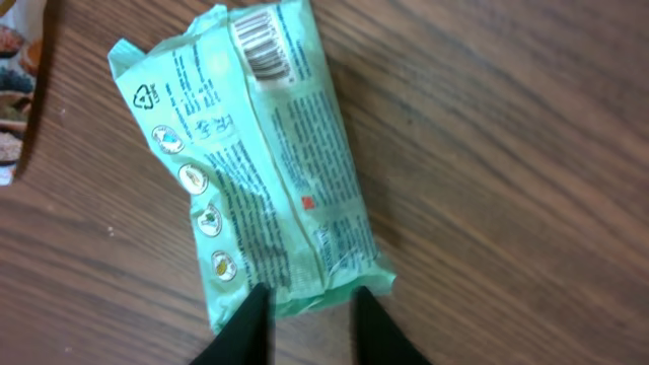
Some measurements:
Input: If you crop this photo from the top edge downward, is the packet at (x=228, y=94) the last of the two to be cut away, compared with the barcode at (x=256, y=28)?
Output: Yes.
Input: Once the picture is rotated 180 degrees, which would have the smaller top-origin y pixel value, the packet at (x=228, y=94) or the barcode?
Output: The packet.
